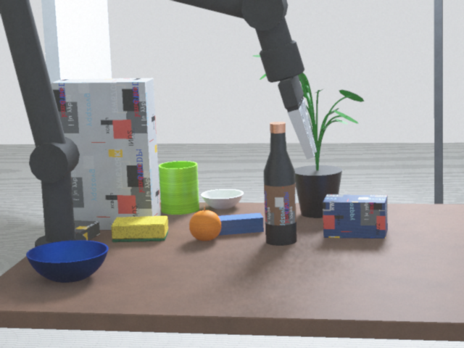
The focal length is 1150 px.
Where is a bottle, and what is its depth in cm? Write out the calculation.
Pixel: (279, 191)
Edge pixels: (277, 122), (281, 245)
Size in pixels = √((281 − 277)² + (245 − 122)²) = 123 px
True size ≈ 23.4 cm
Distance from the camera = focal length × true size ÷ size in pixels = 1150 × 23.4 ÷ 123 = 218.8 cm
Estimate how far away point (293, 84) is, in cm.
199.9
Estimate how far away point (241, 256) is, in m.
2.116
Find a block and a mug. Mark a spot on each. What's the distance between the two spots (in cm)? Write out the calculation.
Block: at (241, 224), depth ≈ 227.1 cm
Mug: at (179, 187), depth ≈ 243.7 cm
Offset in the image plane ≈ 14.9 cm
Depth offset = 243.7 − 227.1 = 16.6 cm
Total distance = √(offset in the image plane² + depth offset²) = √(14.9² + 16.6²) = 22.3 cm
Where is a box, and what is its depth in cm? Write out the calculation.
Pixel: (111, 146)
Edge pixels: (102, 79), (110, 229)
Size in pixels = √((110 − 102)² + (229 − 79)²) = 150 px
True size ≈ 30.7 cm
Distance from the camera = focal length × true size ÷ size in pixels = 1150 × 30.7 ÷ 150 = 235.4 cm
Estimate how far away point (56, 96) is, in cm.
230.6
